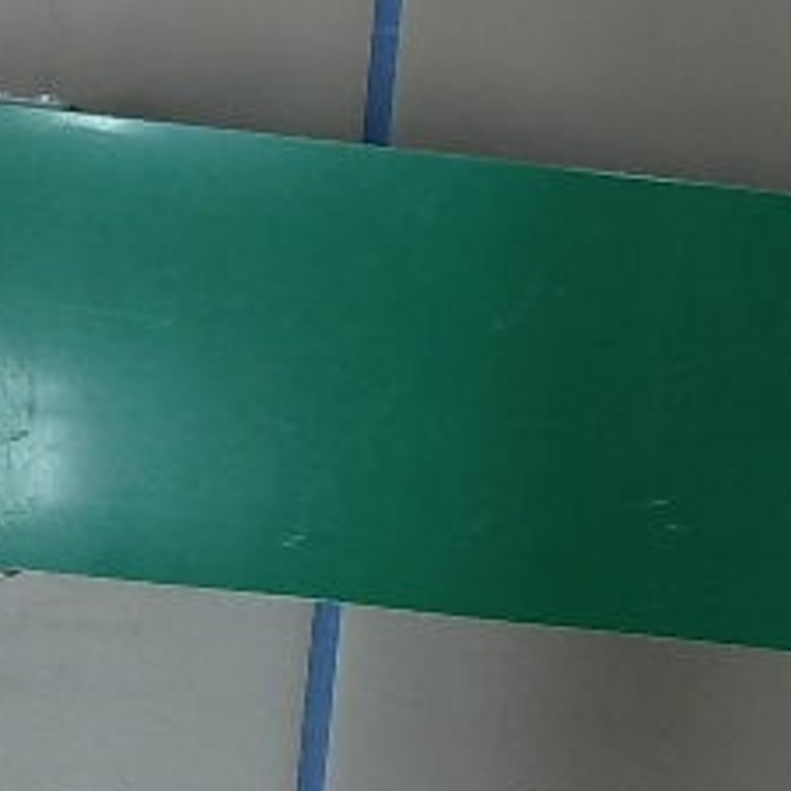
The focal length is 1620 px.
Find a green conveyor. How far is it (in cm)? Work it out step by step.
Location: (26, 341)
Edge pixels: (631, 630), (679, 184)
Apparent size = √((679 − 631)² + (630 − 184)²) = 449 px
True size ≈ 14.6 cm
Depth = focal length × true size ÷ apparent size = 1620 × 14.6 ÷ 449 = 52.7 cm
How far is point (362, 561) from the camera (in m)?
0.524
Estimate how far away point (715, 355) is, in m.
0.530
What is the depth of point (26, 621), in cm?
59.1
